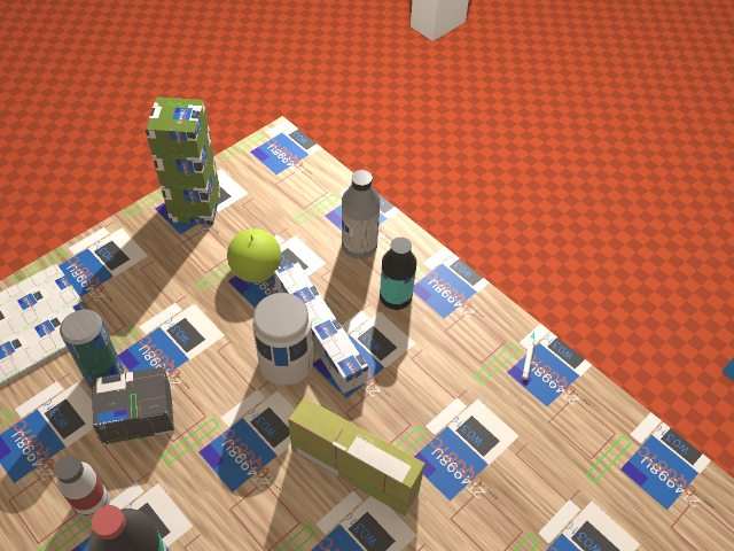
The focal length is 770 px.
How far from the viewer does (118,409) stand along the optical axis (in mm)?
1003

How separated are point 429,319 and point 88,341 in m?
0.49

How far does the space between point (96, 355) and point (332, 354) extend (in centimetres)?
31.1

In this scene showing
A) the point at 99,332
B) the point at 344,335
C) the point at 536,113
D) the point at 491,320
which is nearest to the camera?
the point at 99,332

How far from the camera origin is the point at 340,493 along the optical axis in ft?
3.30

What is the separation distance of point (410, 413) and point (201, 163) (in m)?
0.48

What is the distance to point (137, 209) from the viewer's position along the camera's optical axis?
4.203 ft

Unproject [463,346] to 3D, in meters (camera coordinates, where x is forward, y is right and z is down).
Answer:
(1.142, 0.143, 0.104)

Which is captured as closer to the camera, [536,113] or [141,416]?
[141,416]

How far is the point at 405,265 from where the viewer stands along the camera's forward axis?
3.612ft

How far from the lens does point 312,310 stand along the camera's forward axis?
111.7 cm

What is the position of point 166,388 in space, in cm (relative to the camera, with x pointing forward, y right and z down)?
(104.1, -27.0, 15.2)

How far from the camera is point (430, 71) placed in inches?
110.23

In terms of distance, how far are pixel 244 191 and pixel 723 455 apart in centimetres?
140.7

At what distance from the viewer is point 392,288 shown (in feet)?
3.72

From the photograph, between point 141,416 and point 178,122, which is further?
point 178,122

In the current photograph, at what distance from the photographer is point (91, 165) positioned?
247.6 centimetres

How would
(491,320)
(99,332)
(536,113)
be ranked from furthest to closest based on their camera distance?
(536,113), (491,320), (99,332)

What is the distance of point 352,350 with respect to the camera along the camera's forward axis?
1079 millimetres

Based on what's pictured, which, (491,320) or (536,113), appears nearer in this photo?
(491,320)

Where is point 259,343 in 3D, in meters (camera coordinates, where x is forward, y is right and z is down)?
(1.021, -0.142, 0.090)

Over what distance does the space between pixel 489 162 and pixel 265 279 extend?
1.51 meters

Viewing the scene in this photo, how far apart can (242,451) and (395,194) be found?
4.955ft
